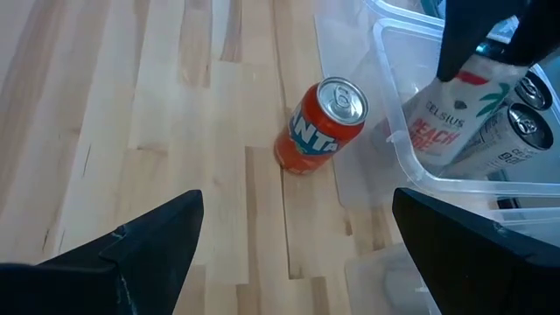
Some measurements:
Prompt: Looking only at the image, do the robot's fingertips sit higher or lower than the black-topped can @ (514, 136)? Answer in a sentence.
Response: In the image, the robot's fingertips appear lower than the black-topped can @ (514, 136).

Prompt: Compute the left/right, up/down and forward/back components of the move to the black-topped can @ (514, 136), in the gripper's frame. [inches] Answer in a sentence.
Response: Move 8.6 inches right, 0.9 inches down and 6.6 inches forward.

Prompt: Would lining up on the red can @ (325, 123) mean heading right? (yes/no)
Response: Yes.

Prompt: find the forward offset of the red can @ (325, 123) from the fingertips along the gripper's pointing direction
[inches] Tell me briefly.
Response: Roughly 6.1 inches ahead of the tips.

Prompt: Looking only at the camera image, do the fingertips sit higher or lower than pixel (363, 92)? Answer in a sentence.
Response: In the camera image, the fingertips appear lower than pixel (363, 92).

